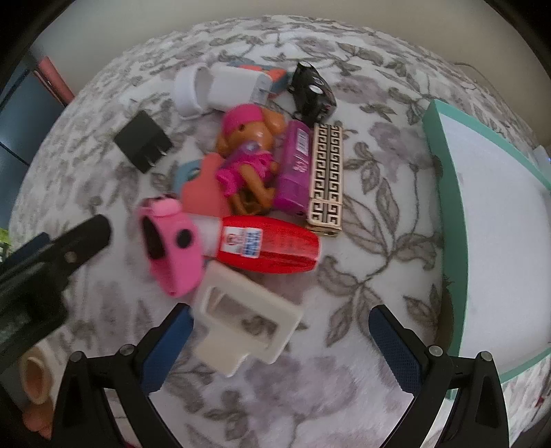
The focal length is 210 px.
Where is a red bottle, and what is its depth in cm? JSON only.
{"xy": [271, 249], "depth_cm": 10.1}
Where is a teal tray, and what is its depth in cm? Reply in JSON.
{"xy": [448, 207], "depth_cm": 11.2}
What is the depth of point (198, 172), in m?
0.127
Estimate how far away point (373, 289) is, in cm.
11.8
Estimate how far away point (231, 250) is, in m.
0.095
